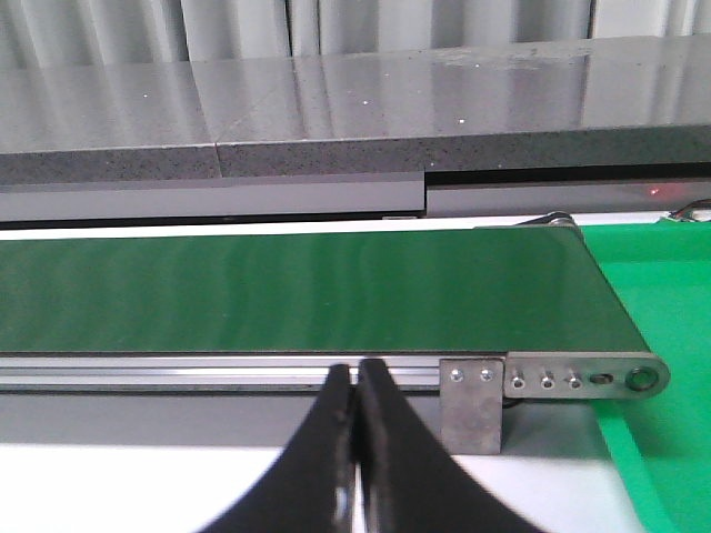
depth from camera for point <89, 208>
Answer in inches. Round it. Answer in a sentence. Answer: From the viewpoint of this photo, point <89, 208> is 25 inches away.
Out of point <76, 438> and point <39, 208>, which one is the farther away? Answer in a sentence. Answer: Between point <39, 208> and point <76, 438>, the one that lies farther from the camera is point <39, 208>.
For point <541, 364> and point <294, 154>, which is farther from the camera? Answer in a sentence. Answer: In this photo, of point <541, 364> and point <294, 154>, the more distant one is point <294, 154>.
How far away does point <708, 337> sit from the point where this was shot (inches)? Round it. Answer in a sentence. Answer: Point <708, 337> sits 16 inches from the camera.
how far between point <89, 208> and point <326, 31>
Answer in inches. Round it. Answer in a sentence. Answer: Point <89, 208> and point <326, 31> sit about 26 inches from each other.
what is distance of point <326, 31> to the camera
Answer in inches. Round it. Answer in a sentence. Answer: The camera is separated from point <326, 31> by 44 inches.
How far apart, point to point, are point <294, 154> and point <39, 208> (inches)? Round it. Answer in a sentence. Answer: The straight-line distance between point <294, 154> and point <39, 208> is 13 inches.
